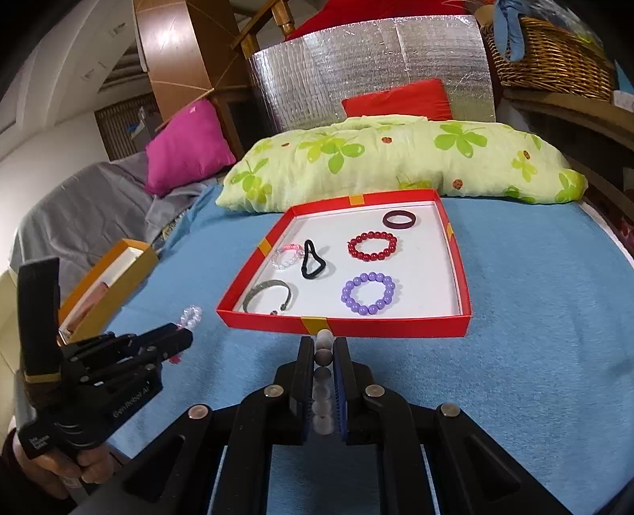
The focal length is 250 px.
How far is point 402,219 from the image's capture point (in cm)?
35.7

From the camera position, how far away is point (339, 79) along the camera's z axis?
32.17 inches

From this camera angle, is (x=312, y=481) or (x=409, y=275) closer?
(x=312, y=481)

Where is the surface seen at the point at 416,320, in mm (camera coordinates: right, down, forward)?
(81, 50, 183)

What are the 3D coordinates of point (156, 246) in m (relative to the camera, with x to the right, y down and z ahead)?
(-0.492, -0.044, 0.637)

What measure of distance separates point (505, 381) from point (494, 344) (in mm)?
38

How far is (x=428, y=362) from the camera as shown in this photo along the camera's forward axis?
0.574ft

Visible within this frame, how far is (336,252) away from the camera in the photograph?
33.4 centimetres

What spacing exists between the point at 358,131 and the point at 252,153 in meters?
0.289

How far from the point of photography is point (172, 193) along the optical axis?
771mm

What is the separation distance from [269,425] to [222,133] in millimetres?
1054

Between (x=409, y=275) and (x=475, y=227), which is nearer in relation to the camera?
(x=409, y=275)

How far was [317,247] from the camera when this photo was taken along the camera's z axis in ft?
1.181

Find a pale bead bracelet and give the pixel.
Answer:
(323,349)

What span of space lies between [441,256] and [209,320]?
309 mm

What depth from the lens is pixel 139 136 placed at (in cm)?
317.5

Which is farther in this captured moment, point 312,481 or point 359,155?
point 359,155

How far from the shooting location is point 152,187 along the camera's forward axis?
2.462 ft
